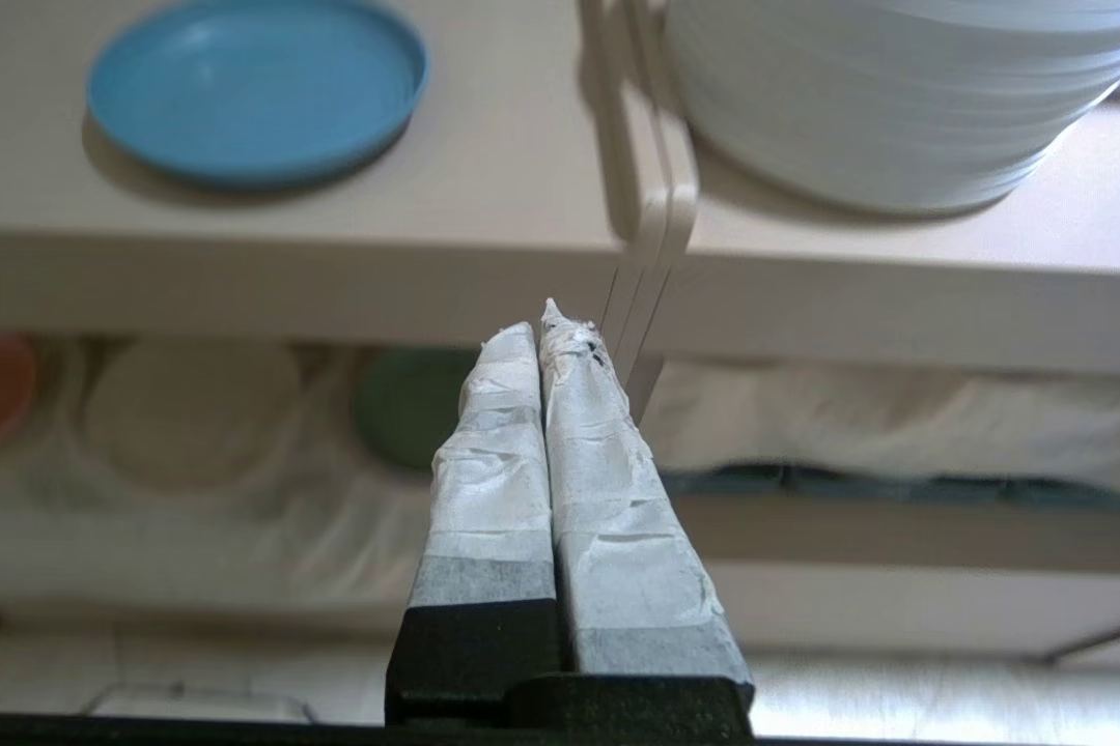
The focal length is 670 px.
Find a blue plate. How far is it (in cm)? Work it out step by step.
Pixel: (256, 91)
Edges: (87, 94), (420, 94)
Size in pixels = 420 - 87 = 333 px
True size ≈ 19.1 cm
Distance from the camera = focal length · true size / size in pixels = 670 · 19.1 / 333 = 38.4 cm
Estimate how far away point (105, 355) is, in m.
0.81
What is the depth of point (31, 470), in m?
0.73
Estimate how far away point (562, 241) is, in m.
0.36
